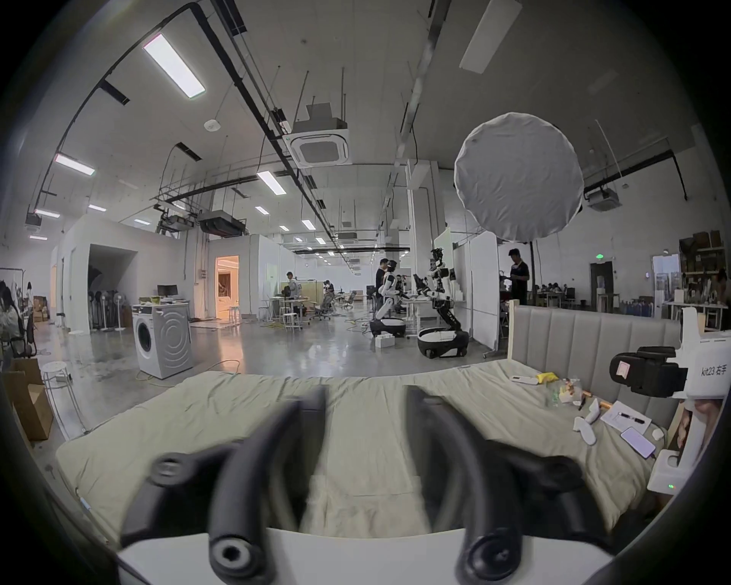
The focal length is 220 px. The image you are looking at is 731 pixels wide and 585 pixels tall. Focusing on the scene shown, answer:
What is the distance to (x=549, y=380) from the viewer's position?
2.406 feet

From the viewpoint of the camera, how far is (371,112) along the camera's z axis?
403.8cm

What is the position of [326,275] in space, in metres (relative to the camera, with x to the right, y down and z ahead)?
(-1.471, -0.644, 7.911)

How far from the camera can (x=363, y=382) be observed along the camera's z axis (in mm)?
1053

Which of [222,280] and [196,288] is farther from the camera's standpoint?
[222,280]

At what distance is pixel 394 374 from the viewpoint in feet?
7.77

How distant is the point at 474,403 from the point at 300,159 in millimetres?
3996

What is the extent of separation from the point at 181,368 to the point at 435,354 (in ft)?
10.83

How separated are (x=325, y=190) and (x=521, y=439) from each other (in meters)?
8.83

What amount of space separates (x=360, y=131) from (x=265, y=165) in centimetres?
288.1

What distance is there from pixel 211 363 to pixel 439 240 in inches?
191.69

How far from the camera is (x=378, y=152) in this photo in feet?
18.88

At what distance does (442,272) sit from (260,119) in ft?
11.77

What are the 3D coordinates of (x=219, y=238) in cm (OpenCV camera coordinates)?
(-541.2, -202.5, 668.8)

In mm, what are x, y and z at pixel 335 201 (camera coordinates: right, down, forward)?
(-1269, -3845, 8524)

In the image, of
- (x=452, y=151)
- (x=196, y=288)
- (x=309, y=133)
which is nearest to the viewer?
(x=309, y=133)

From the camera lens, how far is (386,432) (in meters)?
0.62

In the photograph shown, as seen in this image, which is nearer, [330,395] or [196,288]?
[330,395]

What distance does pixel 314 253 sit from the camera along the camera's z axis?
7.88m

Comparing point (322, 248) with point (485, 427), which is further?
point (322, 248)

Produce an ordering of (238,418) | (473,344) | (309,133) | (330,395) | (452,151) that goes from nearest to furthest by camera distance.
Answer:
(238,418)
(330,395)
(309,133)
(473,344)
(452,151)

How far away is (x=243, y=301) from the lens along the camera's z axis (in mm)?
6701

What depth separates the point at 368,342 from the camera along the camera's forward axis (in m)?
4.05
